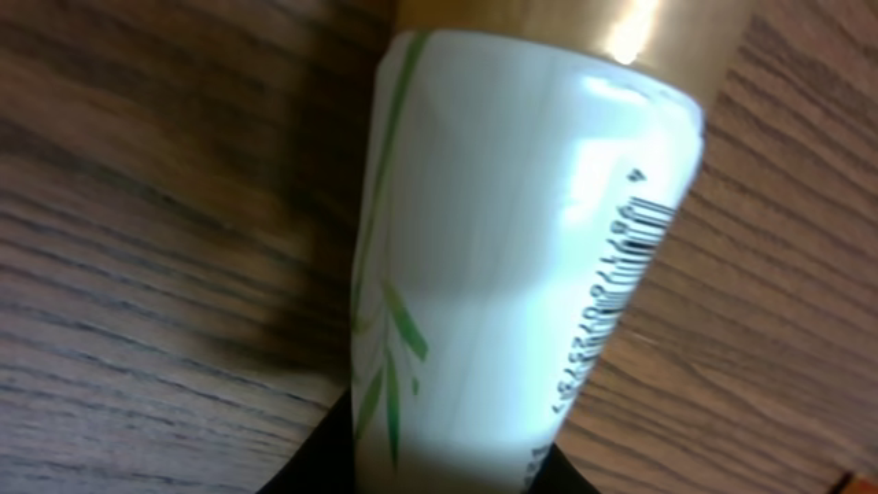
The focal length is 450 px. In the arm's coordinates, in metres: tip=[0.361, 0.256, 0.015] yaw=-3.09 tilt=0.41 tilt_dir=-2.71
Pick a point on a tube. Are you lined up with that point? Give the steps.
Tube: at (543, 95)
Where the gripper would land: (405, 363)
Offset right in the image ≈ 0.001 m
Offset up in the image ≈ 0.063 m
Image right, in the arm's axes = (cos(yaw), sin(yaw)) = (cos(-3.09), sin(-3.09)) = (-0.999, -0.052)
Image up, in the arm's axes = (-sin(yaw), cos(yaw)) = (0.052, -0.999)
Move = offset right × image right + offset up × image up = 0.001 × (-0.999, -0.052) + 0.063 × (0.052, -0.999) = (0.002, -0.063) m
Goal = tip + move = (0.361, 0.256) + (0.002, -0.063) = (0.363, 0.193) m
Length of the move = √(0.002² + (-0.063)²) = 0.063 m
Lined up (within 0.02 m)? 0.063 ≥ 0.02, so no
